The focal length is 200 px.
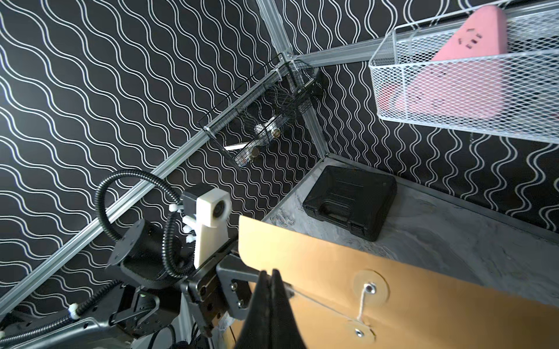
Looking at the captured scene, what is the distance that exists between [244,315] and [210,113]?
52.9 centimetres

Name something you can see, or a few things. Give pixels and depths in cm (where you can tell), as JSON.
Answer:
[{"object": "black case", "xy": [348, 202], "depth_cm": 58.3}, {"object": "string", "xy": [361, 304]}]

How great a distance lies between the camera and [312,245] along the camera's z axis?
0.520 ft

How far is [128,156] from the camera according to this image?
0.52 m

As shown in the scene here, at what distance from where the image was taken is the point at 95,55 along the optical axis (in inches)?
17.18

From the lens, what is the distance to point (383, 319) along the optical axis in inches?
5.56

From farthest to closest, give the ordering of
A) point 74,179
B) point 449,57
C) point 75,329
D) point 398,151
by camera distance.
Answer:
point 398,151 > point 74,179 > point 449,57 > point 75,329

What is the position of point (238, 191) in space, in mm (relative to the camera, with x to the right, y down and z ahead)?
(-124, 72, 745)

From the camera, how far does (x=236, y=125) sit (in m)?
0.66

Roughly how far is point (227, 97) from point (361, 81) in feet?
1.28

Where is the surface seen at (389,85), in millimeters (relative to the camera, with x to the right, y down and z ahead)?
(208, -138, 339)

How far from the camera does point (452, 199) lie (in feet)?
1.71

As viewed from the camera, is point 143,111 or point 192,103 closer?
point 143,111

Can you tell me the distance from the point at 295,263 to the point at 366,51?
0.47 meters

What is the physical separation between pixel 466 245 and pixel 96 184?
0.90 meters

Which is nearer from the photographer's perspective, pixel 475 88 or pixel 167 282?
pixel 167 282

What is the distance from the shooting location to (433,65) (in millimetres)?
292

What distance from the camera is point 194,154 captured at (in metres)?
0.62
